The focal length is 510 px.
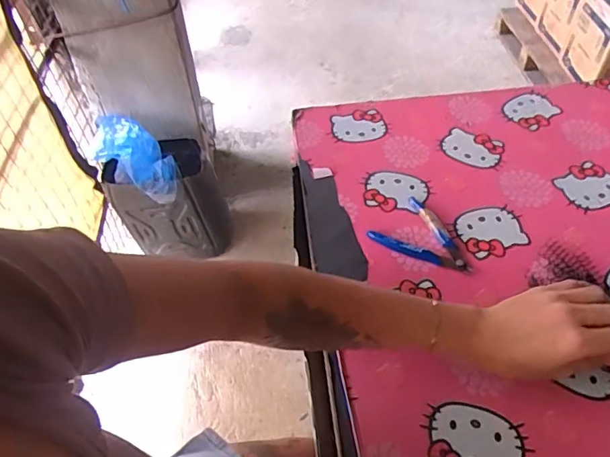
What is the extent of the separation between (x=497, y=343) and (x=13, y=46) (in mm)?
1202

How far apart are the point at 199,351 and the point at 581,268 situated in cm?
115.3

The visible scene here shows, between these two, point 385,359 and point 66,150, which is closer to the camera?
point 385,359

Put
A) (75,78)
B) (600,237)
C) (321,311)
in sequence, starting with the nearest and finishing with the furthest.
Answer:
(321,311)
(600,237)
(75,78)

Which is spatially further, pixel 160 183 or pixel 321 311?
pixel 160 183

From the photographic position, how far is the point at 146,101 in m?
1.559

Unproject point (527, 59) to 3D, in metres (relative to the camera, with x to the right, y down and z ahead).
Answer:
(1.021, -0.777, 2.359)

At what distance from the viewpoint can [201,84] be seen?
247.8cm

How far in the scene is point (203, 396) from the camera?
1450 millimetres

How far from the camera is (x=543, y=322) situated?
434 mm

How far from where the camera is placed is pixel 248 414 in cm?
140.9

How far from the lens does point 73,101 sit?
149.4 cm

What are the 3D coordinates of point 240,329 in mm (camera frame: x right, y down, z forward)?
(-56, 87, 443)

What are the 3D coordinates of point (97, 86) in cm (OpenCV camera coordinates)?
(-62.0, -42.5, 153.5)

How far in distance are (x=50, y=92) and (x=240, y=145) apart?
0.935 m

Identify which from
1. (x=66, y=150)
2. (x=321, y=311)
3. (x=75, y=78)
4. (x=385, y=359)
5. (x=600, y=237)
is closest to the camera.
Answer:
(x=321, y=311)

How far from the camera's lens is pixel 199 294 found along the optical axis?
41.4 centimetres

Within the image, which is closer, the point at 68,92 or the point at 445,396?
the point at 445,396

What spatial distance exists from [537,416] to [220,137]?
1.923 meters

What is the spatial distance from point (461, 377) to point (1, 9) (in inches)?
47.43

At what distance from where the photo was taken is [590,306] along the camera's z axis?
0.440 meters

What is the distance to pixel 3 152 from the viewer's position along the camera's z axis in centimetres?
107.4

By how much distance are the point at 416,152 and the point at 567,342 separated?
359mm
